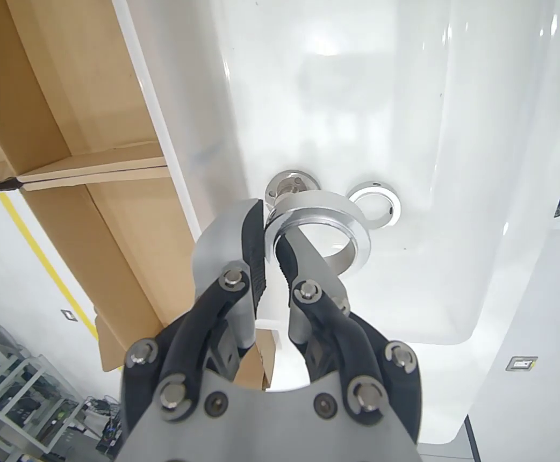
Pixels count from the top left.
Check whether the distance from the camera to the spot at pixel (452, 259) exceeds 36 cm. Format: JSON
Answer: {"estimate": false}
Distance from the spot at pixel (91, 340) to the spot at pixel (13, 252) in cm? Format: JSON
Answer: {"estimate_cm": 93.7}
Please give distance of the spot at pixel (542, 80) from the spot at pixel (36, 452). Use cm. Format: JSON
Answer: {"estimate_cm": 473.2}
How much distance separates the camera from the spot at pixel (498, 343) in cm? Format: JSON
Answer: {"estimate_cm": 31.1}
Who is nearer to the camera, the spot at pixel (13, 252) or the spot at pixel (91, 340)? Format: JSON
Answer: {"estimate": "spot at pixel (13, 252)"}
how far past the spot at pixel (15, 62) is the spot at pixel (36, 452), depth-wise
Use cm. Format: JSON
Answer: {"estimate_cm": 238.9}
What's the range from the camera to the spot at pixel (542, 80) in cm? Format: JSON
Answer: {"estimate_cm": 16.9}
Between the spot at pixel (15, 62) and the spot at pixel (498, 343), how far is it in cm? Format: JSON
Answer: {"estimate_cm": 62.6}
